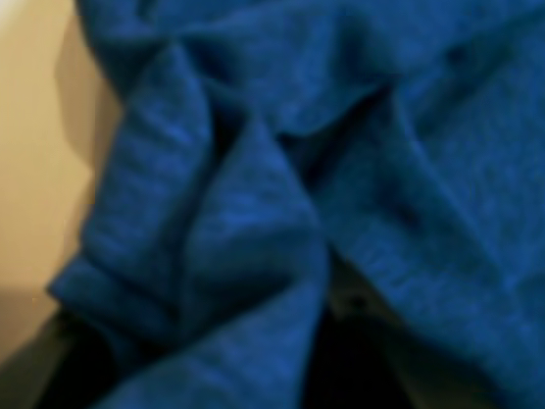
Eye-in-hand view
[request] Using depth, how far is pixel (x=427, y=229) from pixel (x=87, y=71)? (in cm)
[reply] Around 7.6 centimetres
[request] what is distance of pixel (x=427, y=229) to the camera
(in cm)
[reply] Around 11.4 centimetres
[request] What's the depth to pixel (x=472, y=71)? (in cm)
[reply] Around 11.9 centimetres
[request] Pixel (x=397, y=135) is how far from the camera? (in cm)
[reply] Around 11.1 centimetres
[request] Say the depth of pixel (x=4, y=156). (in cm)
[reply] Around 10.7 centimetres
